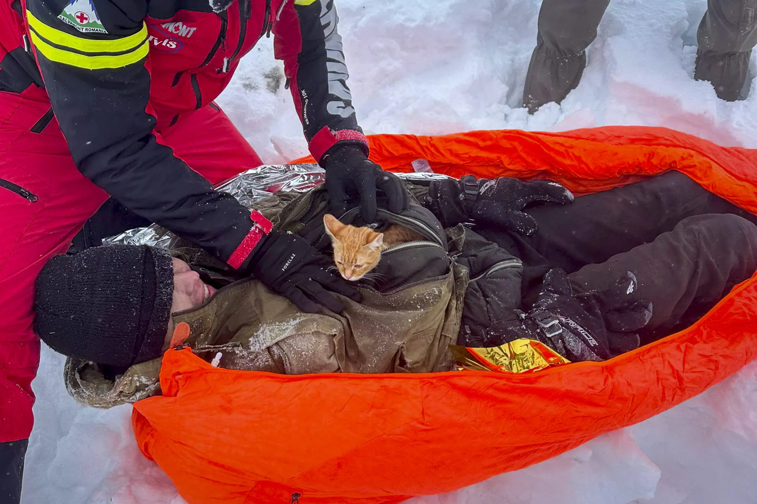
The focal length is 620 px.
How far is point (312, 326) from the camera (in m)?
1.034
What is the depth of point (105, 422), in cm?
134.4
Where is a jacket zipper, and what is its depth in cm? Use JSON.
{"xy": [403, 220], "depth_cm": 116.7}
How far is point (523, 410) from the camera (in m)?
1.027
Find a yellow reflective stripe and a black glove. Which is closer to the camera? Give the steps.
Yellow reflective stripe: at (85, 42), depth ~ 91.7 cm
Black glove: at (581, 319), depth ~ 112.3 cm
Depths: 91.7 < 112.3
Closer to the camera: yellow reflective stripe
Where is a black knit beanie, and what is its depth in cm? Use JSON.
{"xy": [107, 304], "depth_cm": 94.0}
